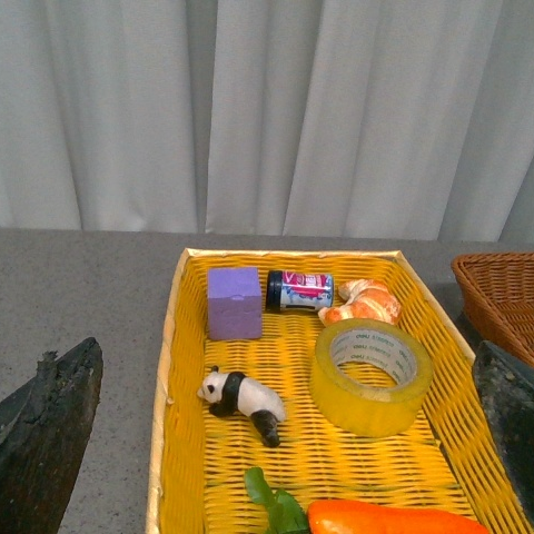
(1) How far ahead, along the approach direction, is the tape from the gripper fingers?
Solution: 19.3 centimeters
(2) Relative to the gripper's current aim, how far over and up or down is the basket at (442,464)?
Solution: right: 16.3 centimeters, down: 26.8 centimeters
(3) Determine the lateral and vertical displacement of the end effector required to align it with the tape in the gripper's own frame.
Solution: right: 10.3 centimeters, down: 22.9 centimeters
(4) What's the remaining forward stroke to the basket at (442,464)?
Solution: 16.9 centimeters
